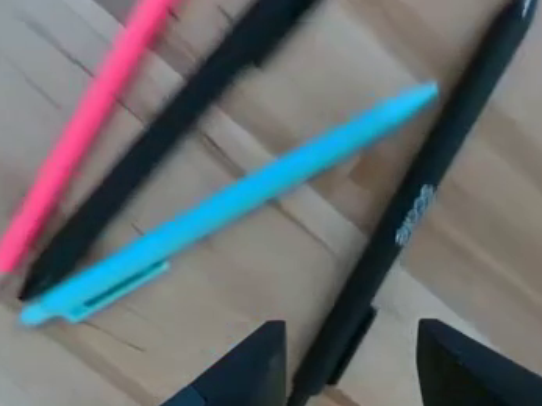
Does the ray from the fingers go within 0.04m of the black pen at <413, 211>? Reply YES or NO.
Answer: YES
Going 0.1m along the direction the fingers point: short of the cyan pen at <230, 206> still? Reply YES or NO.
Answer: NO
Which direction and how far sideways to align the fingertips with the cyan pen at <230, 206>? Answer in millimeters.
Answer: Left by 35mm
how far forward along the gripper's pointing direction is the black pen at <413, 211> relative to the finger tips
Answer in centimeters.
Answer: About 5.2cm
